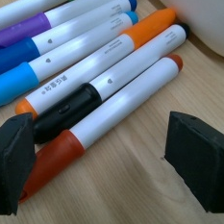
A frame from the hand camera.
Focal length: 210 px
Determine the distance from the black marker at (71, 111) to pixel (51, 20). It comes to 73 mm.
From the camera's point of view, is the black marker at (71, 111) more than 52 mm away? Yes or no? yes
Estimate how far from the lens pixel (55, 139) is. About 108 mm.
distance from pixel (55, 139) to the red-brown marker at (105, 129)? Somewhere around 29 mm.
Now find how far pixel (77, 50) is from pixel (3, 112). approx 63 mm
